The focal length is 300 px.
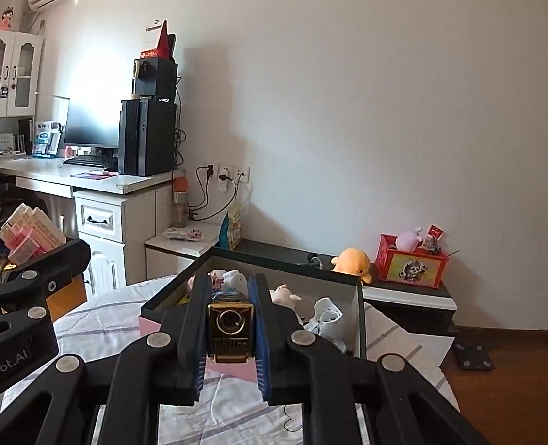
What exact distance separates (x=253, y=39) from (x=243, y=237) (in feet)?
3.558

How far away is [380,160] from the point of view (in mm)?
1417

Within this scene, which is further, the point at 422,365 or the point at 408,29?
the point at 408,29

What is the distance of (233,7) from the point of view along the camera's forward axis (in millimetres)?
1334

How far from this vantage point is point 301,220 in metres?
1.563

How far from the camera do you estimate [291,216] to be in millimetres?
1568

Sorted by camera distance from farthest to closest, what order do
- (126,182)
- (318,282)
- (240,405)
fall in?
(126,182), (318,282), (240,405)

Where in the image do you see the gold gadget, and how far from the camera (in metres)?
(230,329), 0.095 metres

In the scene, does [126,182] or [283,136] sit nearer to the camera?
[126,182]

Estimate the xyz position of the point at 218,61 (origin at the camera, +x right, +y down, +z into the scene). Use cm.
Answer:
(-27.3, -86.7, 142.8)

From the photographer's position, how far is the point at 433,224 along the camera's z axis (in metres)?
1.441

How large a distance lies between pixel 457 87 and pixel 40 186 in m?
2.247

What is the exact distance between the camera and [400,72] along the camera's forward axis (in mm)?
1287

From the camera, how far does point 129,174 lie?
4.303 ft

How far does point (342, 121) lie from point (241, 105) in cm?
52.4

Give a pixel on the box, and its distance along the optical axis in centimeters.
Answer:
[359, 312], 42.6 centimeters

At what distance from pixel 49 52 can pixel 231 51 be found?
161.6 centimetres

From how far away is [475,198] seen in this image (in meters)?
1.359

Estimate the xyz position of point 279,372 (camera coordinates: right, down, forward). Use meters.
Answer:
(0.002, 0.039, 0.071)
